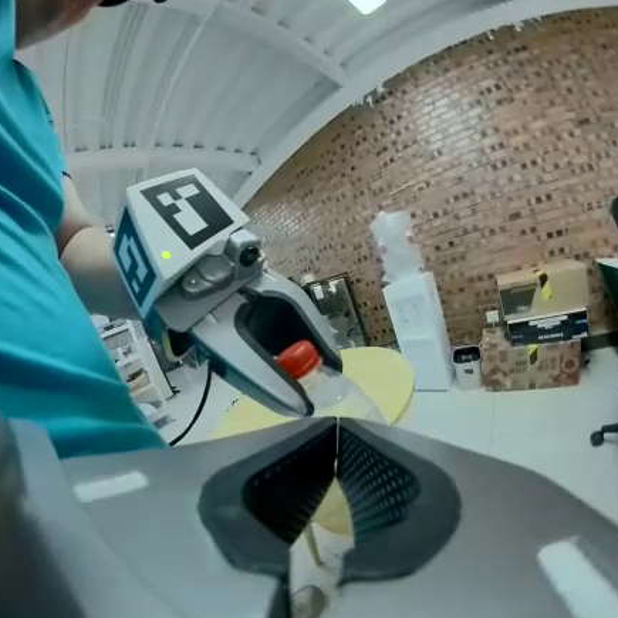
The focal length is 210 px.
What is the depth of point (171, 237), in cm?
10.9
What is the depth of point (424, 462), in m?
0.064
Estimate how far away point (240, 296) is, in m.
0.150
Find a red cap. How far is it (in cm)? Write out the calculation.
Pixel: (299, 358)
Edge pixels: (290, 346), (310, 374)
Apparent span = √((310 − 290)² + (374 − 346)²) = 34 px
Real span ≈ 2.4 cm
Depth = focal length × real span ÷ apparent span = 210 × 2.4 ÷ 34 = 14.8 cm
